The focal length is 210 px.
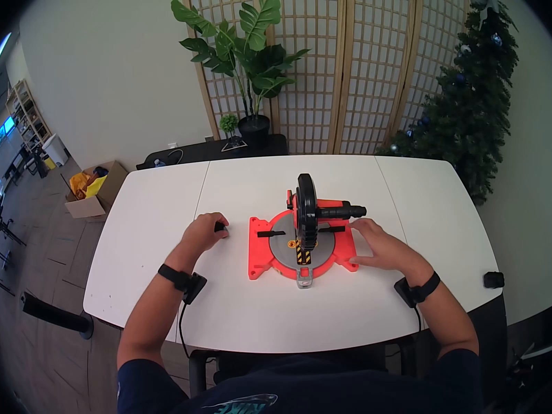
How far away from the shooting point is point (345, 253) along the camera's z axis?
1.504ft

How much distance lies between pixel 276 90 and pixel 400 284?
3.576 ft

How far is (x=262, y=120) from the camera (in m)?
1.11

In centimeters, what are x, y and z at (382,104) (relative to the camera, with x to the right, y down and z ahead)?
(67.6, -65.7, 111.1)

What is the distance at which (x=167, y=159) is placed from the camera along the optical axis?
3.984 feet

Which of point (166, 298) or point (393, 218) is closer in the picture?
point (166, 298)

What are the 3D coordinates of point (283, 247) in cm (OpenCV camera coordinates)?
(1.6, 9.1, 47.3)

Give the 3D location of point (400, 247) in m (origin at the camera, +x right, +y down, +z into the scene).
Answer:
(0.247, 0.079, 0.363)

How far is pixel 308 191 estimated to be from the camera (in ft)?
1.13

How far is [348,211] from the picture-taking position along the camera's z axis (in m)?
0.31

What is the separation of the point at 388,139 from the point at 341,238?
1.17m

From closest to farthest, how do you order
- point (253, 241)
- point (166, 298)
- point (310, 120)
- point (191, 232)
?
point (166, 298), point (191, 232), point (253, 241), point (310, 120)

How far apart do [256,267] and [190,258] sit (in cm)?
15.3

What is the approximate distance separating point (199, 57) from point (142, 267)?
83.5 centimetres

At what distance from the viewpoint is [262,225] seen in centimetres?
51.2

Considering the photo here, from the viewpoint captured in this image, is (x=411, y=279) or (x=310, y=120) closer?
(x=411, y=279)

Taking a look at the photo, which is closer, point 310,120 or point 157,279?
point 157,279

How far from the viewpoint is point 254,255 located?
0.47 meters

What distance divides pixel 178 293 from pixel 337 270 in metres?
0.36

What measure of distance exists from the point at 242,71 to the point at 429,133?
1041mm

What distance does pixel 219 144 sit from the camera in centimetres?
133.9

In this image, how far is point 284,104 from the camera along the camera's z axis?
1.15 m

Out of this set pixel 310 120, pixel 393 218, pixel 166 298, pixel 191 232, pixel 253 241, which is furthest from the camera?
pixel 310 120
